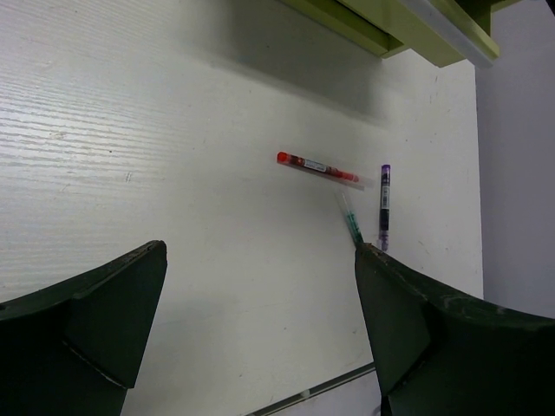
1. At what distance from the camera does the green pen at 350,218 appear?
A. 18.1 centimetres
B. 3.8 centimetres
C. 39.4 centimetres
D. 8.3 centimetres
C
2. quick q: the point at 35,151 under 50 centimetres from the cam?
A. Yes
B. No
A
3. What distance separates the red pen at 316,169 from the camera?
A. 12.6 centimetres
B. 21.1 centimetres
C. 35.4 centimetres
C
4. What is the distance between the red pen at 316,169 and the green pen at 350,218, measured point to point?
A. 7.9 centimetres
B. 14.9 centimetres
A
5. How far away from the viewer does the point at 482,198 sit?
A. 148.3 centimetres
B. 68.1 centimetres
B
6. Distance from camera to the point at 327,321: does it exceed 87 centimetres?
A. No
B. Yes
A
